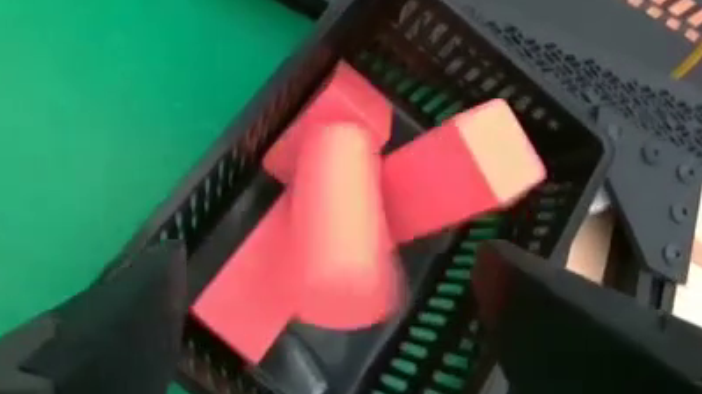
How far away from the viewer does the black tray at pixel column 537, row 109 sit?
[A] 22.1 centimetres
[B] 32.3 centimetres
A
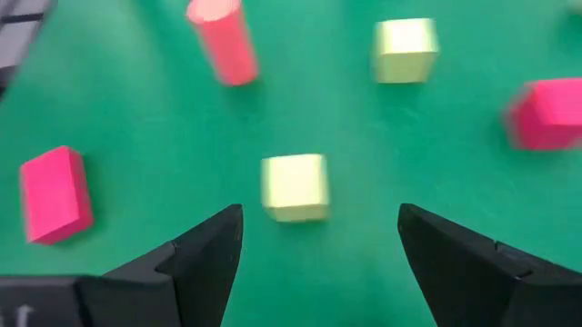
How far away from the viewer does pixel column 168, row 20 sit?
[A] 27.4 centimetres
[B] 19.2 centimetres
A
